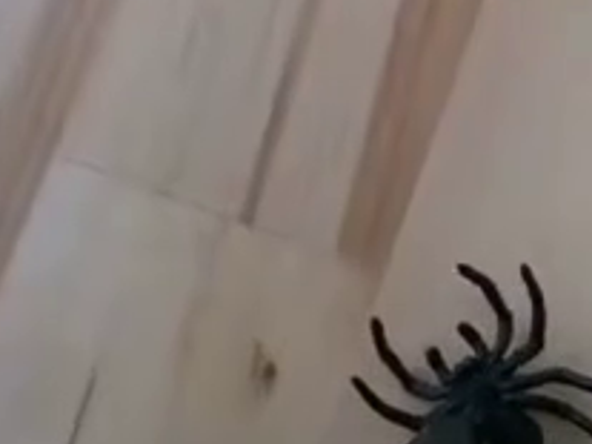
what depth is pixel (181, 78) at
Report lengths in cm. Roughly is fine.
12 cm.
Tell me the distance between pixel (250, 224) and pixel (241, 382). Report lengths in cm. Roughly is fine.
2 cm.
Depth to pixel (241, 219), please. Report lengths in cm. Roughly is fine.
12 cm.
